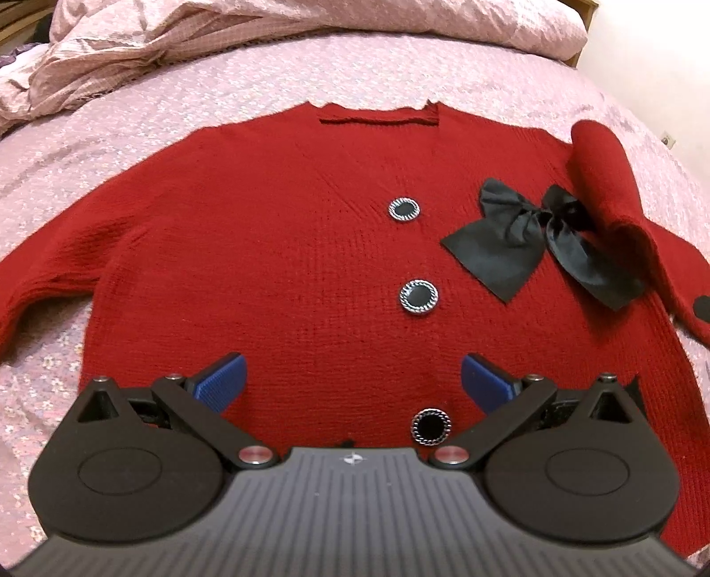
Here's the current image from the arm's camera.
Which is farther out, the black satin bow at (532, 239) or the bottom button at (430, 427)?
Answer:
The black satin bow
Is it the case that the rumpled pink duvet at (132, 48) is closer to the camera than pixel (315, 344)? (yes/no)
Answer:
No
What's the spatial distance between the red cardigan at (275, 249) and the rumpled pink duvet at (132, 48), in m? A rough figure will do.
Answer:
Approx. 0.54m
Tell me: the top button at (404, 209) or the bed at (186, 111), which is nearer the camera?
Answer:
The top button
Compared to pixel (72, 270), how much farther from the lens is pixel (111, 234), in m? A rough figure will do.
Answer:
Approx. 0.03m
